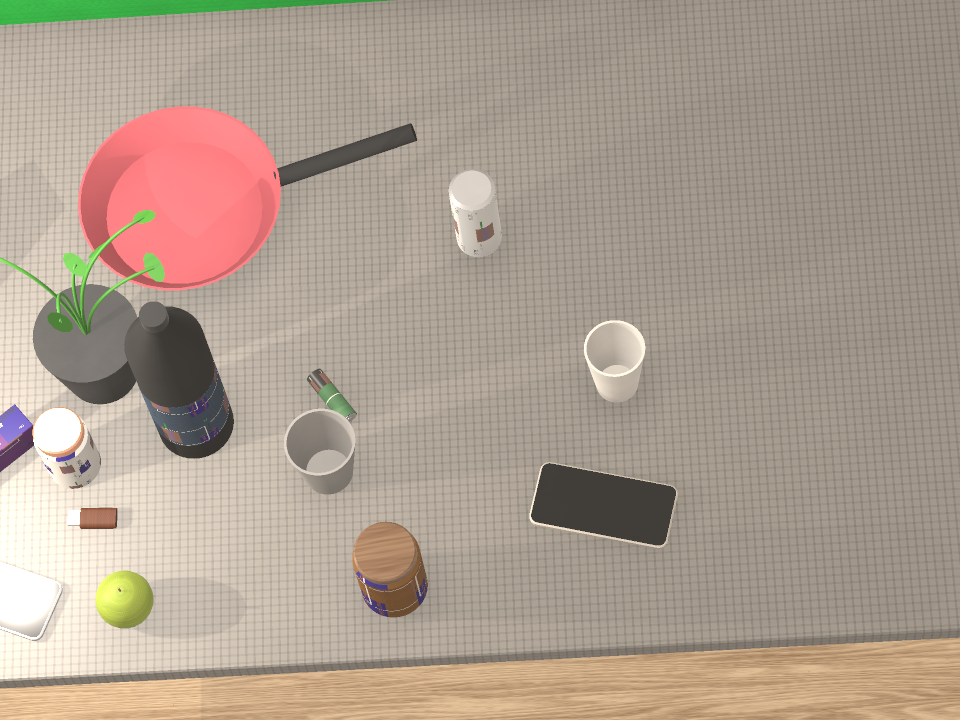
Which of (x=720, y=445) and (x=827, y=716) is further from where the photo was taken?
(x=827, y=716)

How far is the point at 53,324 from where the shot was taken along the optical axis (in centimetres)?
341.9

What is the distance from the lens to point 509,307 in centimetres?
375.4

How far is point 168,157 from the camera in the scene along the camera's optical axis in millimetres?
3856

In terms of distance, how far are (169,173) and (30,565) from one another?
0.51m

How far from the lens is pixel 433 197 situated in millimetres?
3816

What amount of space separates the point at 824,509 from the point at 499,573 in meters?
0.37

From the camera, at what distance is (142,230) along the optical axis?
150.41 inches

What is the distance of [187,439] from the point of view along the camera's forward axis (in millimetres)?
3651

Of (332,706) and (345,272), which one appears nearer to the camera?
(345,272)

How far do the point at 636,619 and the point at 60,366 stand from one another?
0.71 metres

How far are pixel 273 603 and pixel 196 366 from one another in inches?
12.02

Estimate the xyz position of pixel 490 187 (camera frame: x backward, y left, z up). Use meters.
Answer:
(-3.667, -0.012, 0.196)

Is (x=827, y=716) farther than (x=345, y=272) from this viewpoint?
Yes

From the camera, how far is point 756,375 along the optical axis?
370.0cm

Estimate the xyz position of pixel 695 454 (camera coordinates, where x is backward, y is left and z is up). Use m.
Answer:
(-3.667, -0.245, -0.107)

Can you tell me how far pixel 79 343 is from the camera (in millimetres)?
3652
